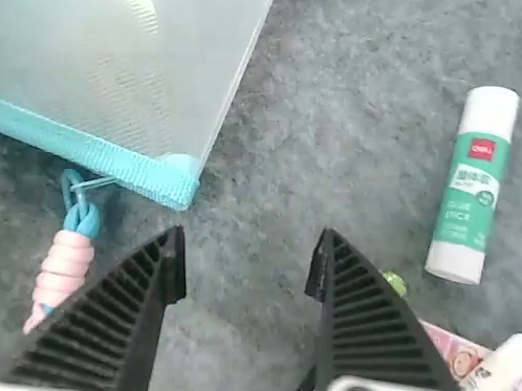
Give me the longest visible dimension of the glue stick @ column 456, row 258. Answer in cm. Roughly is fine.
8

